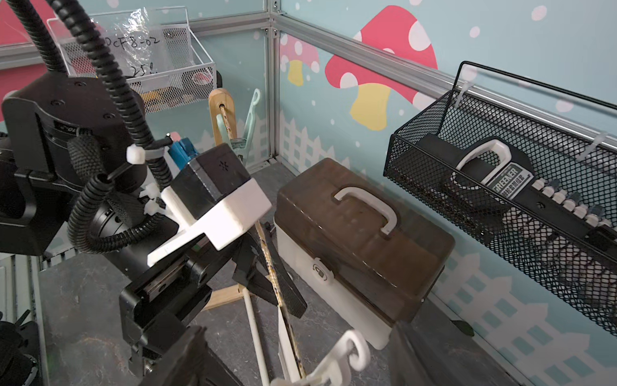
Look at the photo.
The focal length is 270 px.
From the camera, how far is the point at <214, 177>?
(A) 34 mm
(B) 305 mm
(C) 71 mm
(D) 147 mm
D
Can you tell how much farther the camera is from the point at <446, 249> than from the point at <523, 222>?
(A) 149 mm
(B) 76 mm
A
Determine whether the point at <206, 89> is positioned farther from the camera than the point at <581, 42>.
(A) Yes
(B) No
A
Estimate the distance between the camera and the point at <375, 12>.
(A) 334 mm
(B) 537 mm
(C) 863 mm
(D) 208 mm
B
